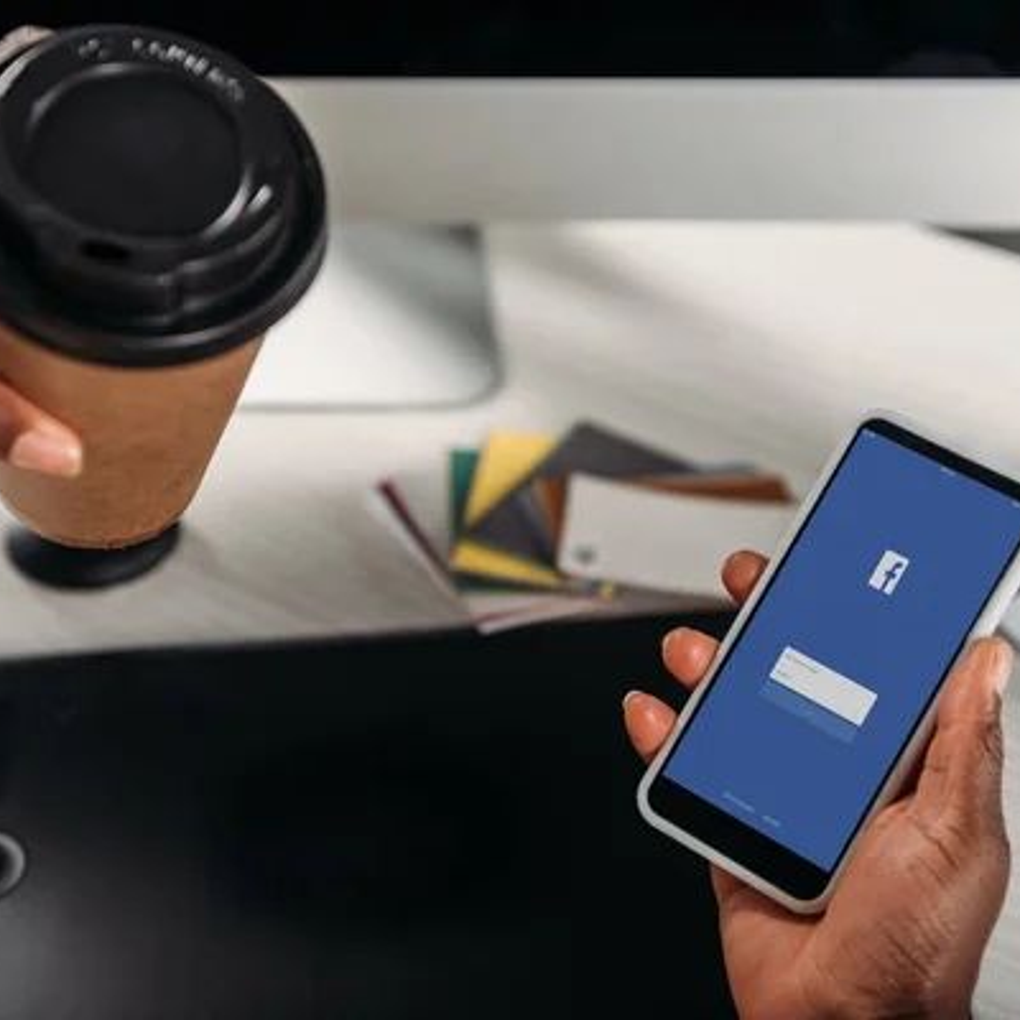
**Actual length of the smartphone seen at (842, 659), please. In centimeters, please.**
14

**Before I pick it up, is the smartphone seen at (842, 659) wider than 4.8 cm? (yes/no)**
Yes

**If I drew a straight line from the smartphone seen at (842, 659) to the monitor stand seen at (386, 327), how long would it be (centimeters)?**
29

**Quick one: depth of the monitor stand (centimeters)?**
109

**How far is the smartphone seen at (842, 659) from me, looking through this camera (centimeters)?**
87

